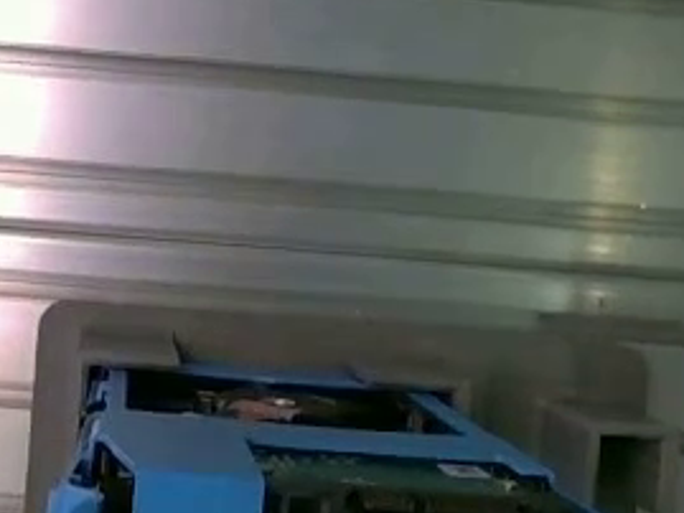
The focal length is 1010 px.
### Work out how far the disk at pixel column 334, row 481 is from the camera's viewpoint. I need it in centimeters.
21.8 cm

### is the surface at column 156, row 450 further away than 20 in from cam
nope

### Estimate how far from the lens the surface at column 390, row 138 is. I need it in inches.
14.5 in

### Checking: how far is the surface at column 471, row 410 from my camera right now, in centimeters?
37.5 cm

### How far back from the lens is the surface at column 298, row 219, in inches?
14.3 in

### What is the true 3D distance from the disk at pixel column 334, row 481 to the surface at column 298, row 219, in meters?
0.158 m

